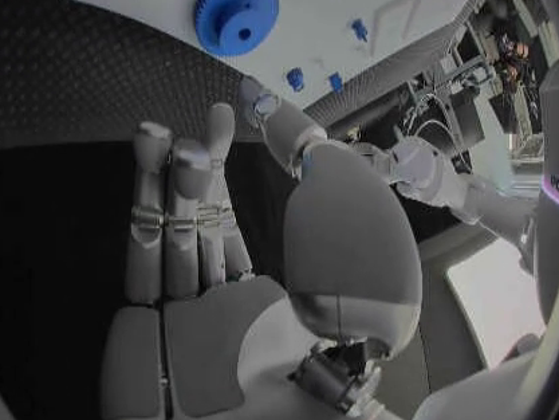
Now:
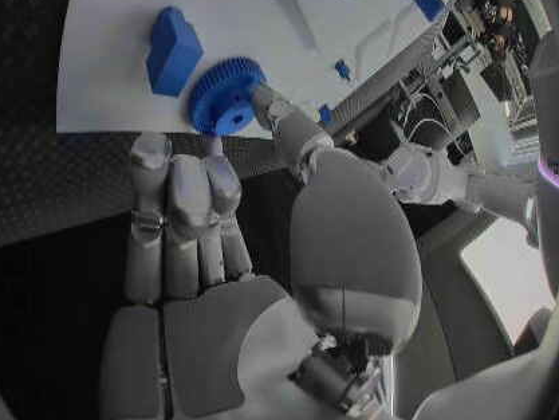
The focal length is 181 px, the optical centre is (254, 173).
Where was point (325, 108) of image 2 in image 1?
[336, 76]
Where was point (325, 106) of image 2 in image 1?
[336, 75]
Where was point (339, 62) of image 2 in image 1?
[357, 22]
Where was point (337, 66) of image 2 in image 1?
[354, 25]
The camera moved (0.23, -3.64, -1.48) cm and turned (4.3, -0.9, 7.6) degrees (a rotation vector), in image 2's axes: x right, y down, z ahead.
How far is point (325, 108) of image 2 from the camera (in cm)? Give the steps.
Same point in image 1: (336, 76)
Lens distortion: too large to triangulate
Depth by eye ≈ 28.7 cm
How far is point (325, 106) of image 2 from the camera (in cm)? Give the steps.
Same point in image 1: (336, 75)
Lens distortion: too large to triangulate
Depth by eye ≈ 28.8 cm
